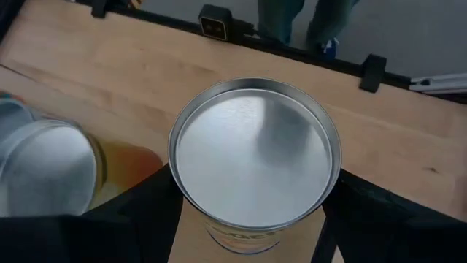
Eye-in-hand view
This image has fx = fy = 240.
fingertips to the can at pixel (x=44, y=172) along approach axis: 2.5 centimetres
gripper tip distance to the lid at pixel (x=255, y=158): 1.5 centimetres
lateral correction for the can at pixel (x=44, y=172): left
